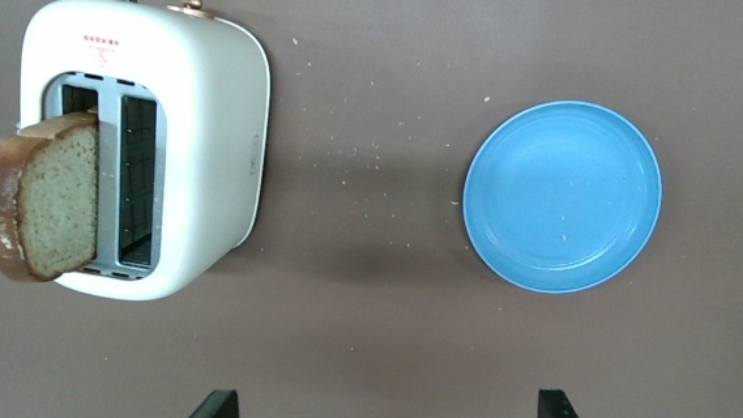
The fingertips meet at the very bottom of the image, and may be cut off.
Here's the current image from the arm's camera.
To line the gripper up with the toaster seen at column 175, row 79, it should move 16.0 cm to the left and 13.6 cm up.
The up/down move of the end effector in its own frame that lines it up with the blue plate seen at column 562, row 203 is 3.7 cm up.
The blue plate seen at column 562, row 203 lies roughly 39.8 cm from the fingertips.
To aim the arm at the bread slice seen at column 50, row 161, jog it 22.7 cm to the left and 7.9 cm up.
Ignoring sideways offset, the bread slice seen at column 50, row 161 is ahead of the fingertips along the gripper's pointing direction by 16.3 cm.
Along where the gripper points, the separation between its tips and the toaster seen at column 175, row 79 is 19.5 cm.
